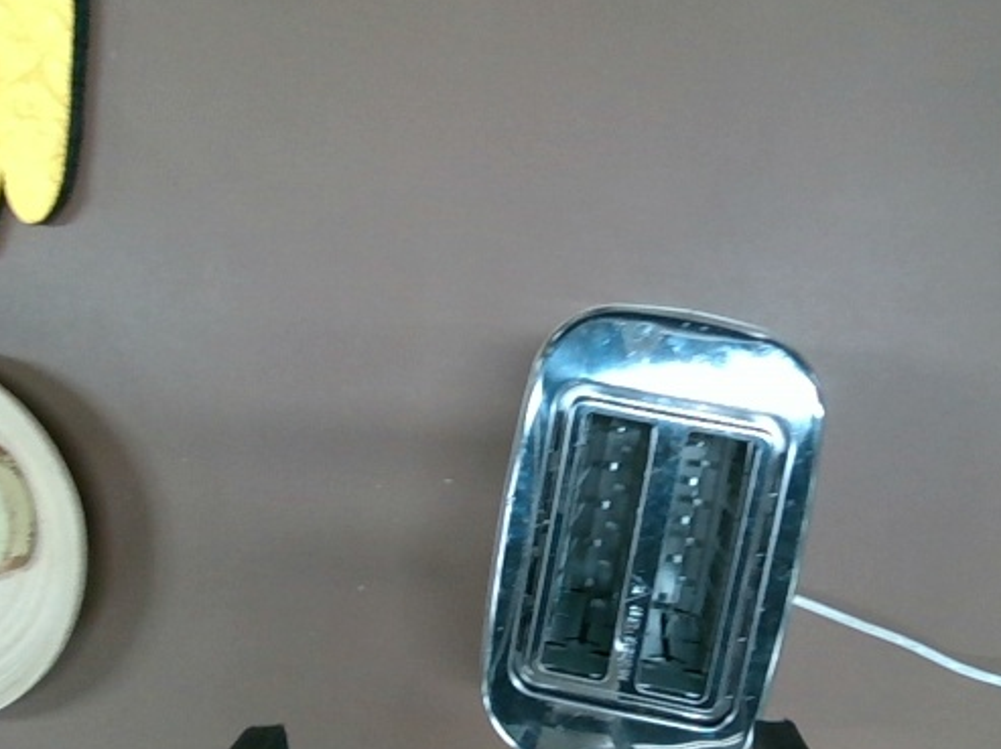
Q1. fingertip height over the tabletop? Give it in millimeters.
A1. 411 millimeters

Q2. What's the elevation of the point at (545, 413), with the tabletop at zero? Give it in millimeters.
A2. 176 millimeters

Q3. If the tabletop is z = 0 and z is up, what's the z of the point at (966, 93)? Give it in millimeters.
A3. 0 millimeters

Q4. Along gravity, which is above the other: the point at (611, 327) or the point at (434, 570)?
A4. the point at (611, 327)

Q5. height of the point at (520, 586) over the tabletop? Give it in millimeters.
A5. 174 millimeters

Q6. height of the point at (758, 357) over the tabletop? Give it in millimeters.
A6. 179 millimeters

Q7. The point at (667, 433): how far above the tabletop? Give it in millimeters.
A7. 179 millimeters

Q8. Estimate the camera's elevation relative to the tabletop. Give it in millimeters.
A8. 566 millimeters

